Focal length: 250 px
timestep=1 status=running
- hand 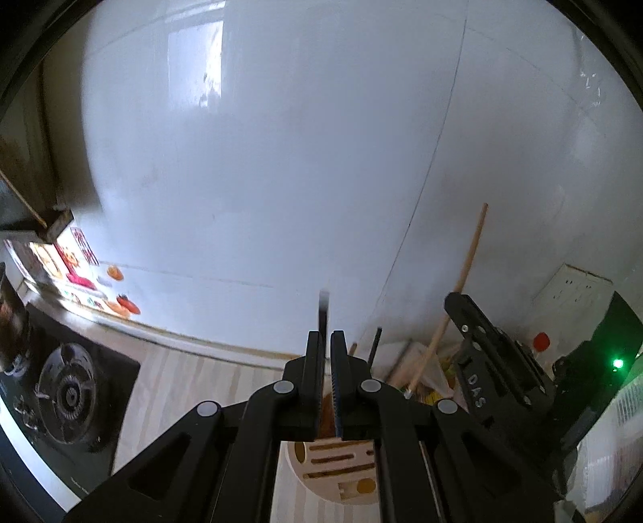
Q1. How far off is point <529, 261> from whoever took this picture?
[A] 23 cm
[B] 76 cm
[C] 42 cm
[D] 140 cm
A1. A

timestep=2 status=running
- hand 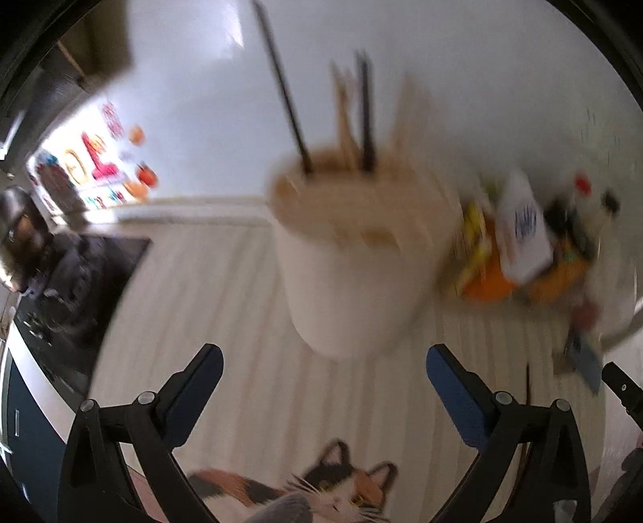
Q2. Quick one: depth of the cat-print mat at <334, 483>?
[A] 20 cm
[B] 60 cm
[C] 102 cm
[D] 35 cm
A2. A

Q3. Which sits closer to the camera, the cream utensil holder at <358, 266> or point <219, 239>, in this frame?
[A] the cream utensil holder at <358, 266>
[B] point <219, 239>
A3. A

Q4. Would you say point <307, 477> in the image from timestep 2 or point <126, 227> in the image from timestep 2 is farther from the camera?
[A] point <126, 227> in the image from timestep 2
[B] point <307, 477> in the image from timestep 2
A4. A

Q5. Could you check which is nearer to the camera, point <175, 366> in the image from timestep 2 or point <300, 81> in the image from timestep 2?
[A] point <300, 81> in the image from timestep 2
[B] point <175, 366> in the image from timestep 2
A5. A

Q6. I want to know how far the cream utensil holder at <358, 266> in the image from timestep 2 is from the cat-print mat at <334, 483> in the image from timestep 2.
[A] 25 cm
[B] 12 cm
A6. A

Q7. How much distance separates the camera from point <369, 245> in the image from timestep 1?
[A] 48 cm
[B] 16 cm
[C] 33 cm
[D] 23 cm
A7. D

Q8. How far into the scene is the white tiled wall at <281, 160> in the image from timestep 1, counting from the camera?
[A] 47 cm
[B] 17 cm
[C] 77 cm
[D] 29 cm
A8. B

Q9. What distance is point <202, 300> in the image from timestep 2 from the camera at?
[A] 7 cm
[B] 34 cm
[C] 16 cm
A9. B

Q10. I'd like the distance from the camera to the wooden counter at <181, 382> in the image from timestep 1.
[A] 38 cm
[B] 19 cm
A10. A

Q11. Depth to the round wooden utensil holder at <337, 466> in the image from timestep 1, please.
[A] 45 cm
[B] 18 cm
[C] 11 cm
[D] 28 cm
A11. B

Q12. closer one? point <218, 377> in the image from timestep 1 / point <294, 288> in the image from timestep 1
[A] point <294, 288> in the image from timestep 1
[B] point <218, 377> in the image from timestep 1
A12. A

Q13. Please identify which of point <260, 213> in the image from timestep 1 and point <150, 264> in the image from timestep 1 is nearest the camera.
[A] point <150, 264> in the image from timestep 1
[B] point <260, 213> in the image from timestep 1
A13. B

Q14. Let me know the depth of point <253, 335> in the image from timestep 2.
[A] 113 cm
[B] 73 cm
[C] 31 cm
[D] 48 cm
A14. C

